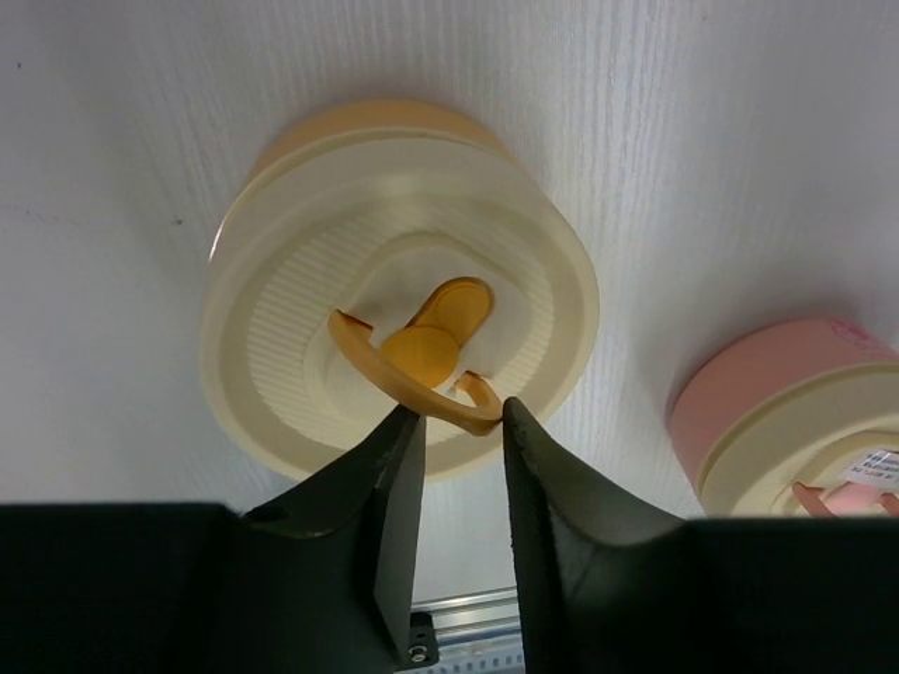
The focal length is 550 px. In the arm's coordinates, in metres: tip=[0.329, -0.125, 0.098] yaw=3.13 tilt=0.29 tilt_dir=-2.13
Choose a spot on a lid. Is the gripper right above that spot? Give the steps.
Lid: at (357, 221)
Going straight down, the gripper lands at: (460, 408)
Offset right in the picture: about -0.022 m
Offset up in the picture: about 0.049 m
Picture right, in the arm's axes = (cos(yaw), sin(yaw)) = (cos(3.13), sin(3.13)) = (-1.000, 0.012)
Picture up, in the arm's axes = (-sin(yaw), cos(yaw)) = (-0.012, -1.000)
Move = offset right * picture right + offset up * picture up = -0.022 * (-1.000, 0.012) + 0.049 * (-0.012, -1.000) = (0.021, -0.049) m
New position = tip + move = (0.329, -0.125) + (0.021, -0.049) = (0.350, -0.174) m
Distance to move = sqrt(0.021^2 + (-0.049)^2) = 0.053 m
Lined up (within 0.02 m)? 0.053 >= 0.02, so no
